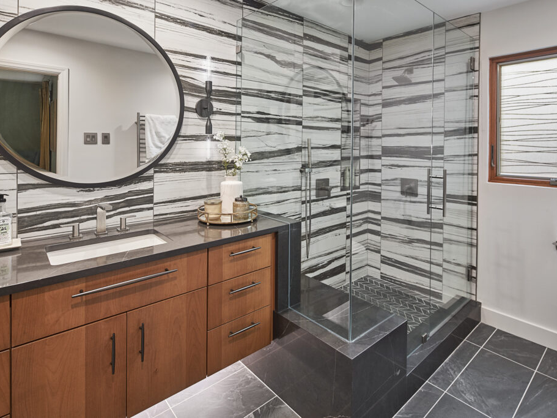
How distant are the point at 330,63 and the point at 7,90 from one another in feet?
5.14

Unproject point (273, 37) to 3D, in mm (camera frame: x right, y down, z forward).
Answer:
(-32, -1074, 2062)

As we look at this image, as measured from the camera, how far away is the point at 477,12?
2602 millimetres

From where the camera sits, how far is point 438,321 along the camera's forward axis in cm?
238

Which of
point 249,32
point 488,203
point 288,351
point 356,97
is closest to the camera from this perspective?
point 356,97

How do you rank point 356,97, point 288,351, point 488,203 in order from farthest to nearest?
point 488,203, point 288,351, point 356,97

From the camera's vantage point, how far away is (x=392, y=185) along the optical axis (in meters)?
1.91

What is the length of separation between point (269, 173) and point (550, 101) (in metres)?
2.11

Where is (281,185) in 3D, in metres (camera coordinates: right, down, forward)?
(0.02, -0.15, 2.09)

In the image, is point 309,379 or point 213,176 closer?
point 309,379

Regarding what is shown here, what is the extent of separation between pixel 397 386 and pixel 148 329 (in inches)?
53.9

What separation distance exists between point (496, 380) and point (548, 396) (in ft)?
0.84

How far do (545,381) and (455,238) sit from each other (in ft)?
3.37

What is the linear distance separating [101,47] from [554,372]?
3.39m

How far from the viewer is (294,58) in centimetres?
191

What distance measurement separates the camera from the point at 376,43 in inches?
65.4

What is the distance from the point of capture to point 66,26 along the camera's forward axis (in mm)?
1667

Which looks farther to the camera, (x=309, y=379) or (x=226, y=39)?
(x=226, y=39)

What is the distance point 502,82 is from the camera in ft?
8.57

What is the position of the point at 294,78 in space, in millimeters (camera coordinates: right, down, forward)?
(91, -761, 1920)

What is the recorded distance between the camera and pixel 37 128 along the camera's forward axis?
163 cm

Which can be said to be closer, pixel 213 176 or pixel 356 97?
pixel 356 97

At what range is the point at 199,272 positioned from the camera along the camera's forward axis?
167cm
